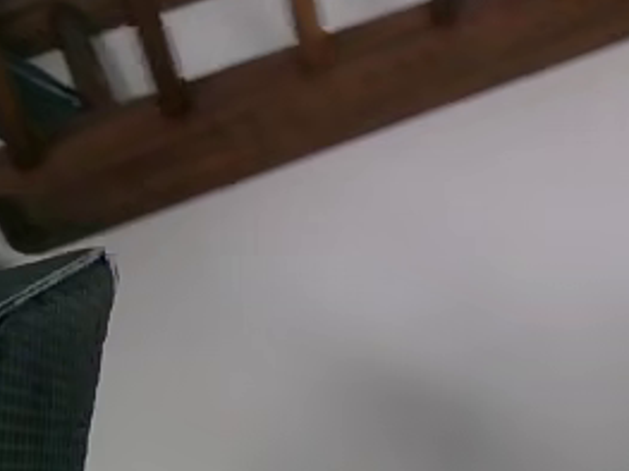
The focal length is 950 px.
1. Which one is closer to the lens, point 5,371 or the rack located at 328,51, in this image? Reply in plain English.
Checking point 5,371 against the rack located at 328,51, the one with less depth is point 5,371.
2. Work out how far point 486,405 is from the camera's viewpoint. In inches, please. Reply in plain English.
Along the camera's viewing axis, point 486,405 is 7.4 inches out.
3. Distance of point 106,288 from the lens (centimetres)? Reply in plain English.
The z-distance from the camera to point 106,288 is 10.4 centimetres.
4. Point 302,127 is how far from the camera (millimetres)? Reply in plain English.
Measured from the camera, point 302,127 is 252 millimetres away.
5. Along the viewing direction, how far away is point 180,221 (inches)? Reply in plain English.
Seen from the camera, point 180,221 lies at a depth of 9.9 inches.
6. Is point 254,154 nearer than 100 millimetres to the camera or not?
no
